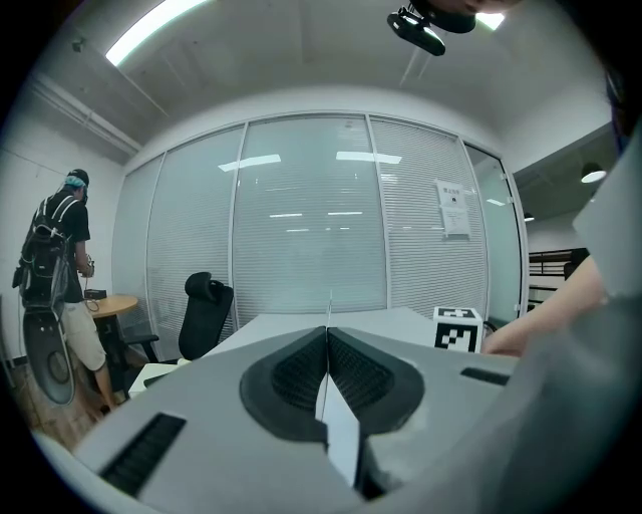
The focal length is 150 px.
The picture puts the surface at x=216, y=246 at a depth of 988 millimeters.
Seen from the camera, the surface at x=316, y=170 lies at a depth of 1016 millimeters.
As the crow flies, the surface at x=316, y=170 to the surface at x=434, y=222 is 987 millimeters.
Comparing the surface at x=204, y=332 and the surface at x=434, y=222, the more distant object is the surface at x=434, y=222.
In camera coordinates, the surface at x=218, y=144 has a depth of 1040 millimeters.
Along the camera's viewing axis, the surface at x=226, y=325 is 951 millimeters out.
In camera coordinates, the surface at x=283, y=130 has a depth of 1042 millimeters.
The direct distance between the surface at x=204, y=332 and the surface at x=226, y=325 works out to 256 millimeters.
